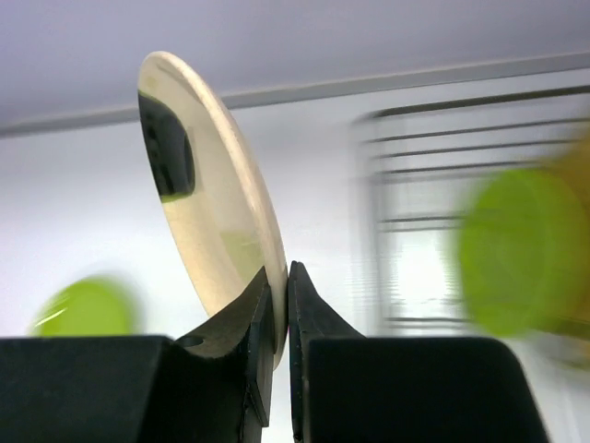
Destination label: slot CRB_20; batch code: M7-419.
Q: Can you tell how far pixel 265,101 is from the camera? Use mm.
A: 550 mm.
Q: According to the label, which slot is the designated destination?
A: The designated destination is slot CRB_20.
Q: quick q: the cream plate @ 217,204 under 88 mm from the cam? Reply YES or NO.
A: NO.
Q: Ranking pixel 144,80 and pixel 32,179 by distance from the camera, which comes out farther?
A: Pixel 32,179.
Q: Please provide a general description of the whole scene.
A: A black gripper holds a cream-coloured plate by its edge above a white surface. A wire rack containing a green round item and an orange-brown item stands on the right, and another green rounded object lies on the left. The background is blurred.
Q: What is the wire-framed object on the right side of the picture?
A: It is a dish rack.
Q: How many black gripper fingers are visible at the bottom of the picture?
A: There are two black gripper fingers visible.
